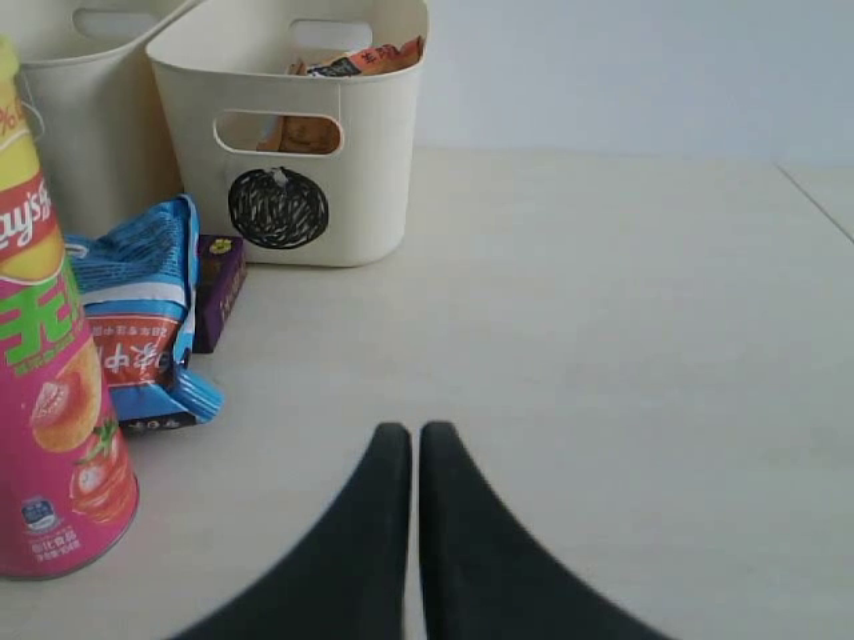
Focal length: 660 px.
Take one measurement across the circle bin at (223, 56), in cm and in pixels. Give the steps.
Real size ≈ 15.3 cm
Edges: (172, 133), (412, 133)
Size in pixels = 412 - 172 = 240 px
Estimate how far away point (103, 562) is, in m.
0.28
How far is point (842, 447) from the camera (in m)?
0.35
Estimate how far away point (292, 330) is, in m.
0.42
